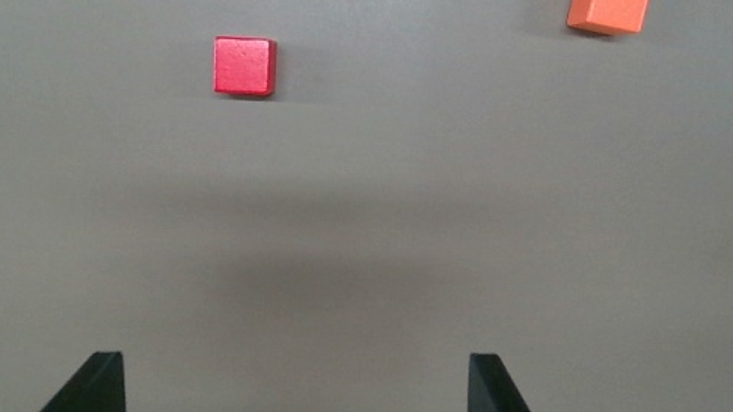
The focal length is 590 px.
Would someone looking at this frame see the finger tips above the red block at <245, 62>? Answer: No.
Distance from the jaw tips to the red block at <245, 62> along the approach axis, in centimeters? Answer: I'd say 35.7 centimeters.
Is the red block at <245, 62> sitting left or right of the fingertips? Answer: That's left.
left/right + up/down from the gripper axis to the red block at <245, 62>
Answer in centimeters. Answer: Move the gripper 6.9 centimeters to the left and 10.4 centimeters up.
